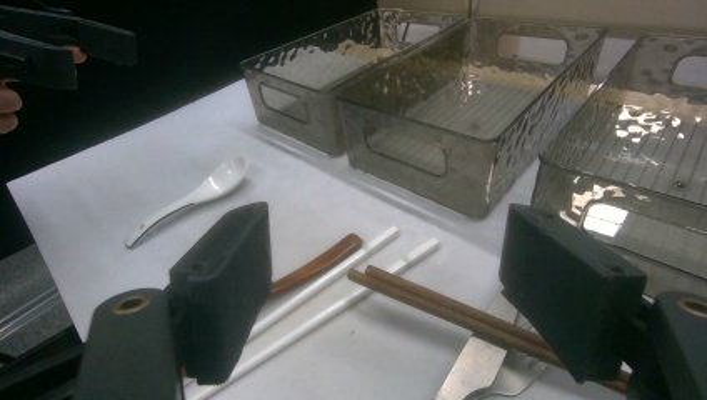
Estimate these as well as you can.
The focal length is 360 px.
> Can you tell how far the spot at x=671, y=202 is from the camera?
18.4 centimeters
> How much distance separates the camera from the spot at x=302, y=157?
39.8 centimeters
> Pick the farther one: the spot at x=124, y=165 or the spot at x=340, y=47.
the spot at x=340, y=47
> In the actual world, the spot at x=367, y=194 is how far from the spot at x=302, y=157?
10.1 centimeters
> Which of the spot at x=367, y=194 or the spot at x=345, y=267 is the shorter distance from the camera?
the spot at x=345, y=267
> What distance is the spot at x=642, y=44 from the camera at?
35.6 centimeters
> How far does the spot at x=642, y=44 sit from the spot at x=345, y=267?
36.7 centimeters
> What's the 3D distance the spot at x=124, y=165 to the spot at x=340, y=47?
33.2 centimeters
